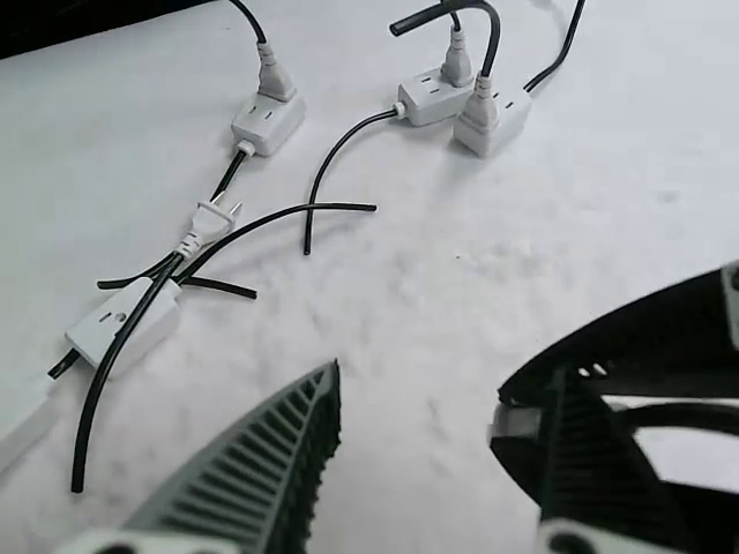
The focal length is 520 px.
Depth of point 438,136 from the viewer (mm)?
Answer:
~304 millimetres
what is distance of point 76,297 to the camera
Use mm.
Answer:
~265 millimetres
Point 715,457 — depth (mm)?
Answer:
~233 millimetres
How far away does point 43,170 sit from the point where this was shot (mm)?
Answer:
~294 millimetres
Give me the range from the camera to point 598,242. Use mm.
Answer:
~279 millimetres
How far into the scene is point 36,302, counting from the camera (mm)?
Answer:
~264 millimetres
